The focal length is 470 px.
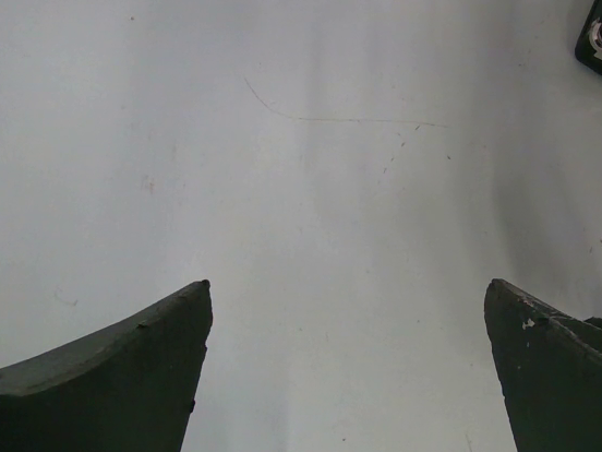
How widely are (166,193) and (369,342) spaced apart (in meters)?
0.180

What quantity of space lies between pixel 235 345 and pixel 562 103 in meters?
0.332

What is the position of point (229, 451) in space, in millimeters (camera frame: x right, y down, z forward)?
(-48, 153, 322)

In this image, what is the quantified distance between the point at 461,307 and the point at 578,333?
0.268m

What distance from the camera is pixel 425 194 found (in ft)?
1.178

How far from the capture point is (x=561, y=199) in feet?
1.204

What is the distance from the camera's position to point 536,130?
374 millimetres

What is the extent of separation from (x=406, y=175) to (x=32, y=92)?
0.275 metres

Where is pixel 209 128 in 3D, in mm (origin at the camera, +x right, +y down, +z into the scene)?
(-66, -72, 354)

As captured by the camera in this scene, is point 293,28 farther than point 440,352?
Yes

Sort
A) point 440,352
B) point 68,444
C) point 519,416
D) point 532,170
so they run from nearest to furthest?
point 68,444 → point 519,416 → point 440,352 → point 532,170

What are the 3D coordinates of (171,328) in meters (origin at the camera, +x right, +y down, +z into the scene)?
(-0.032, 0.025, 0.120)

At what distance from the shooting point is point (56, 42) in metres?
0.356

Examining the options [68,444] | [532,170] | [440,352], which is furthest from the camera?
[532,170]

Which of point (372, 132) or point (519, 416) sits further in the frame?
point (372, 132)

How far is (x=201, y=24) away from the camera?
1.200 ft

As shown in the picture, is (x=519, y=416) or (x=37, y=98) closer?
(x=519, y=416)

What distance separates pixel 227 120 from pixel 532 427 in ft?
0.988

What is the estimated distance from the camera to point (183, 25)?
1.197ft

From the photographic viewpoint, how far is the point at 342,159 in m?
0.358

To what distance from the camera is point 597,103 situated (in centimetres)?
38.3

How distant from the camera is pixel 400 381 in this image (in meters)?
0.337

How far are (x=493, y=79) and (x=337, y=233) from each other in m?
0.187
